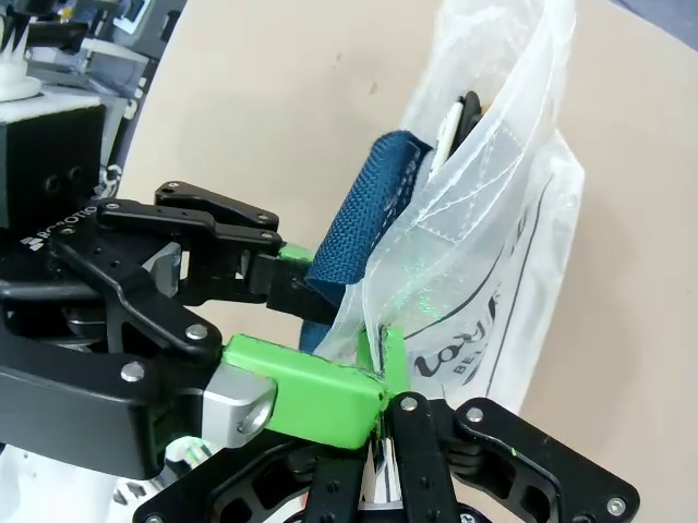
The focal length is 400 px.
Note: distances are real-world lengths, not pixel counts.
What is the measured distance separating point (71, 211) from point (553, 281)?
1.110 ft

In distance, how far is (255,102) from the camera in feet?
1.571

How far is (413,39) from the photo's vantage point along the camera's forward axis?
0.381m

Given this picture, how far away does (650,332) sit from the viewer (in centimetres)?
28.0

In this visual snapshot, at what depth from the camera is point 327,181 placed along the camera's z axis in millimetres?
429

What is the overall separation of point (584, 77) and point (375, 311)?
0.335 meters

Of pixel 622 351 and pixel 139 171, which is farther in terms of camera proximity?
pixel 139 171

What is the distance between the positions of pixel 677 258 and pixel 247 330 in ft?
1.560

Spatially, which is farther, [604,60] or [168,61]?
[168,61]

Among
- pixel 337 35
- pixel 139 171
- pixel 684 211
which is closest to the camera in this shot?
pixel 684 211

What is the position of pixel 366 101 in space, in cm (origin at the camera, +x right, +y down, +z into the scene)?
(1.4, -18.4, 40.8)

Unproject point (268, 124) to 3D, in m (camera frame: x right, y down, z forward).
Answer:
(-0.107, -0.182, 0.468)

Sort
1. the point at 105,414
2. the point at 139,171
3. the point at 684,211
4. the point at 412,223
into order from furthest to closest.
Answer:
the point at 139,171, the point at 684,211, the point at 412,223, the point at 105,414

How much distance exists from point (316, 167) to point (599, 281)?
31.6 centimetres

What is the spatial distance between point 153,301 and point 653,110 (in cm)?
40.8

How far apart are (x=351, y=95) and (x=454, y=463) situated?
15.93 inches

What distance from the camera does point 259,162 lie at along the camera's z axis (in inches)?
18.66

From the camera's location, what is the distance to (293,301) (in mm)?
152

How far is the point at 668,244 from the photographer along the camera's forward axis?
0.894ft

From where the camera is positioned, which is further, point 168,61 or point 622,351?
point 168,61

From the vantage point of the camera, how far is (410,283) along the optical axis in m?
0.138

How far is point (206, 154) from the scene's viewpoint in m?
0.518

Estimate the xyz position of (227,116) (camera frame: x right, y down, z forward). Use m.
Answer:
(-0.176, -0.213, 0.502)
